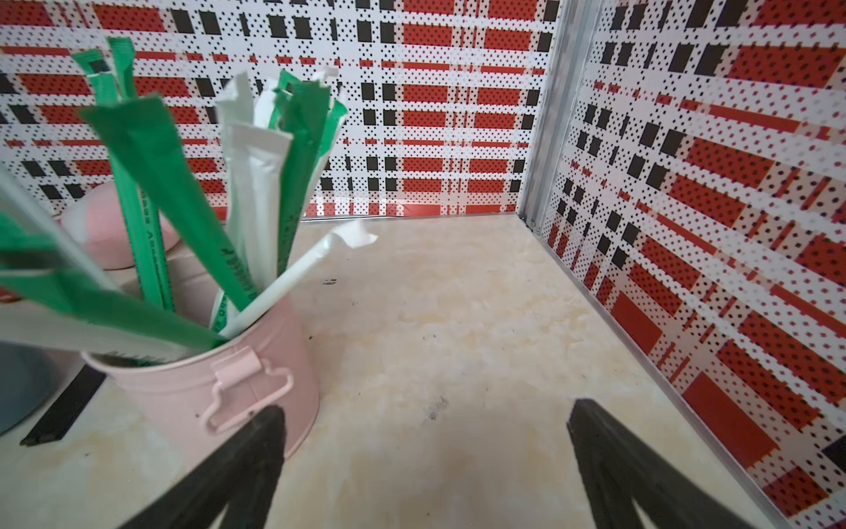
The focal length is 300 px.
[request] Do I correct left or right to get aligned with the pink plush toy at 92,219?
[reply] left
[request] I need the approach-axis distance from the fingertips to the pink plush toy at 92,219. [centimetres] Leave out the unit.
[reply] 22.7
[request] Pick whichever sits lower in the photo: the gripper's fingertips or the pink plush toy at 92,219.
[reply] the gripper's fingertips
